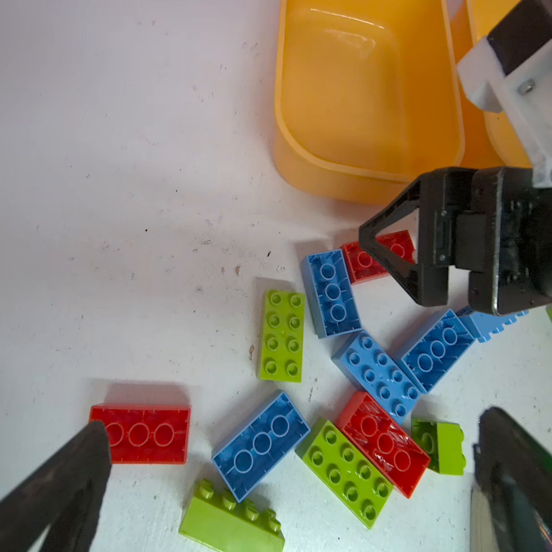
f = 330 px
> Which is the more faraway one, the lime-green studded brick @ <333, 458> or the green brick @ <226, 525>?
A: the lime-green studded brick
B: the green brick
A
> Report the point-to-point distance between the blue lego @ <362, 361> and the green brick @ <226, 525>.
A: 93 millimeters
B: 138 millimeters
B
> teleop here, will the lime-green studded brick @ <333, 458> fit between the pads at 50 millimeters open?
A: No
B: Yes
B
> So how far away from us is the blue brick @ <275, 429> in this picture?
A: 336 millimeters
B: 233 millimeters
C: 485 millimeters
D: 699 millimeters
B
